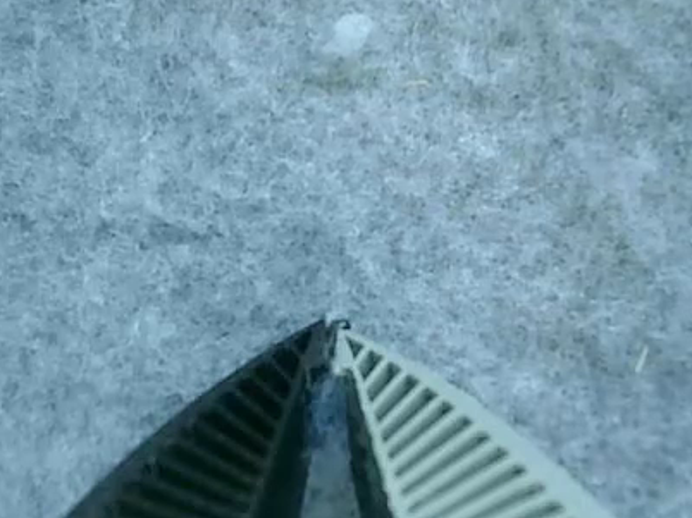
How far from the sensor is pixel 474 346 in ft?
0.431

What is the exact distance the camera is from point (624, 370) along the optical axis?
127 millimetres

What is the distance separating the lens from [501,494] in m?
0.088

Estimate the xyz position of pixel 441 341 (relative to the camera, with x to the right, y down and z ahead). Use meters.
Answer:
(0.016, 0.014, 0.132)

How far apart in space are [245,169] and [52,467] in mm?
64

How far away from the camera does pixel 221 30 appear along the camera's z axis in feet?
0.456

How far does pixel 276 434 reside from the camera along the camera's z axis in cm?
10.5

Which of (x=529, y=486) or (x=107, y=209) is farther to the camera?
(x=107, y=209)

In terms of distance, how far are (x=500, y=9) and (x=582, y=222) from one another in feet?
0.128

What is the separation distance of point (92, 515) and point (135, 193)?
0.068 m

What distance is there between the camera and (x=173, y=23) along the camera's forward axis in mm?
140

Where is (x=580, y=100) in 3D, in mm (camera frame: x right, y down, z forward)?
(39, -27, 129)

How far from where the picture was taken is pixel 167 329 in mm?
140

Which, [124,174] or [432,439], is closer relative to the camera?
[432,439]

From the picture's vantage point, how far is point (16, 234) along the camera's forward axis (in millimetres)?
145

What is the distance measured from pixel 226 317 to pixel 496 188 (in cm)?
5.2

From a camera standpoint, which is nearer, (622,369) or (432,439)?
(432,439)

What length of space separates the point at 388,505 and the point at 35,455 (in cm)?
8.1

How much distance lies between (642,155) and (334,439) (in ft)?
0.227

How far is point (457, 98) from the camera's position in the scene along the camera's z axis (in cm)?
13.2

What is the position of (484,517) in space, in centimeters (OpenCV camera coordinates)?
(1.5, 2.9, 8.7)
